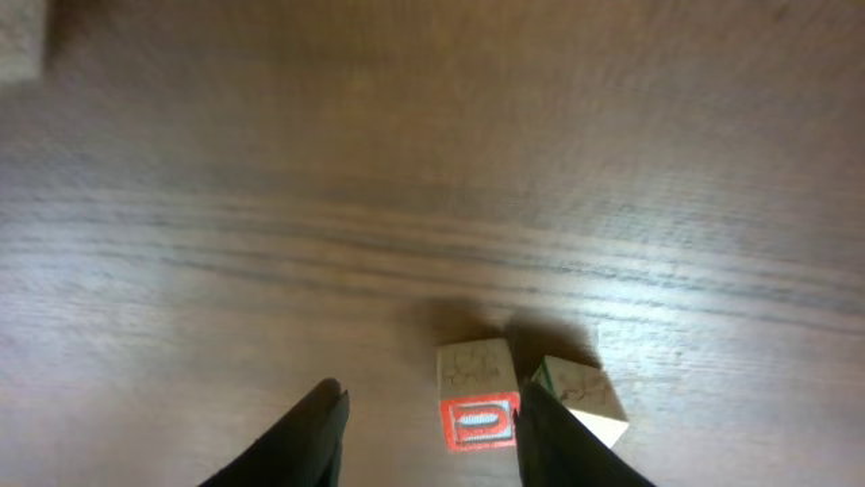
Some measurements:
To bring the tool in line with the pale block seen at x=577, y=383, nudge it right.
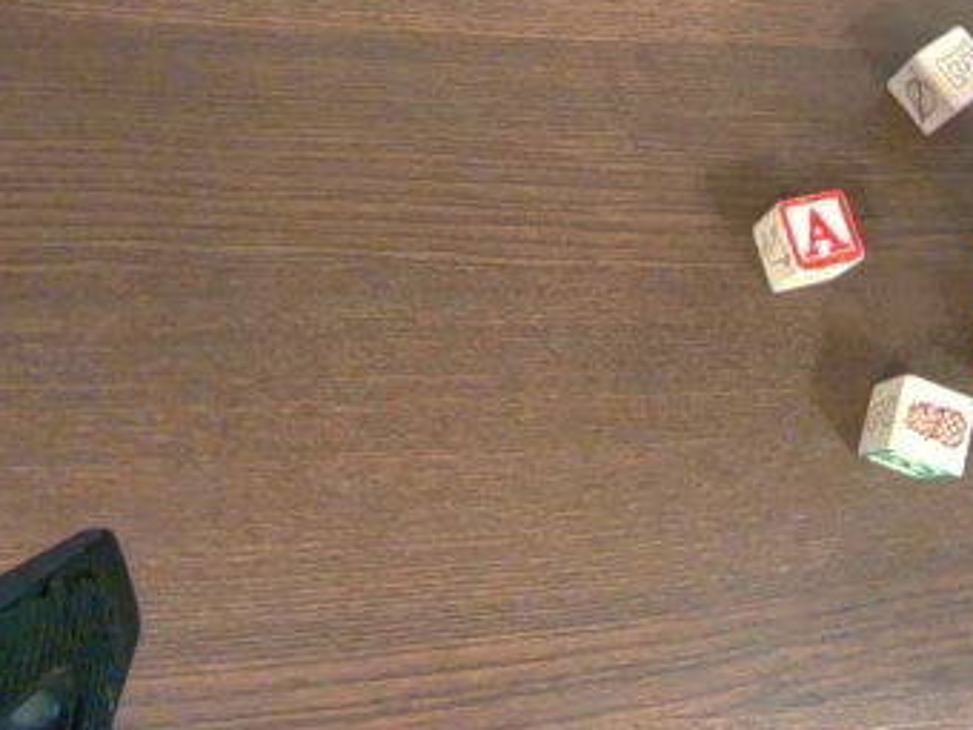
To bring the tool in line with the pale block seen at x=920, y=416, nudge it right.
